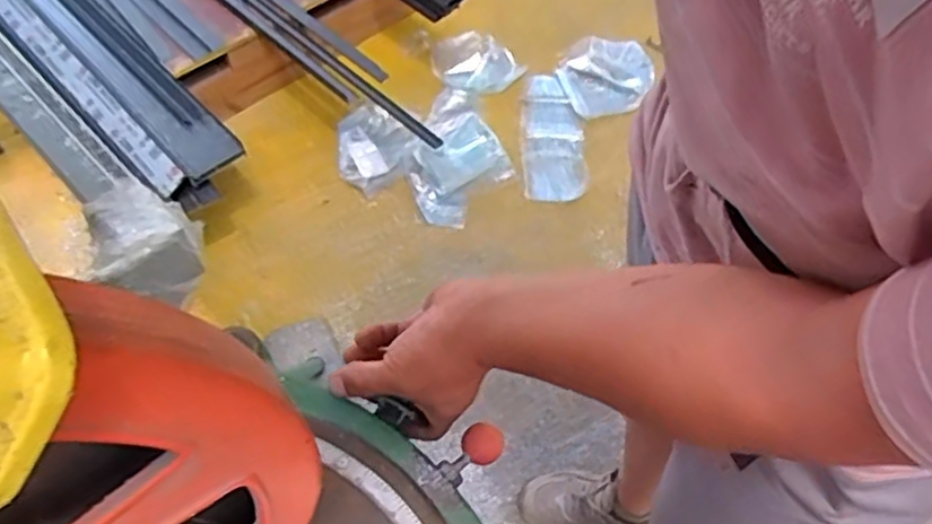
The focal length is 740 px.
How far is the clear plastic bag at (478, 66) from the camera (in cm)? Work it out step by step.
Edge pixels: (433, 67), (525, 67)
Actual size ≈ 21.3 cm
Size in pixels = 525 - 433 = 92 px
Distance from the camera = focal length × actual size / size in pixels = 740 × 21.3 / 92 = 171.3 cm
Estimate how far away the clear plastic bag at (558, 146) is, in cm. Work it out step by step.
Edge pixels: (543, 74), (559, 203)
Actual size ≈ 29.3 cm
Size in pixels = √((559 - 543)² + (203 - 74)²) = 130 px
Distance from the camera = focal length × actual size / size in pixels = 740 × 29.3 / 130 = 166.8 cm
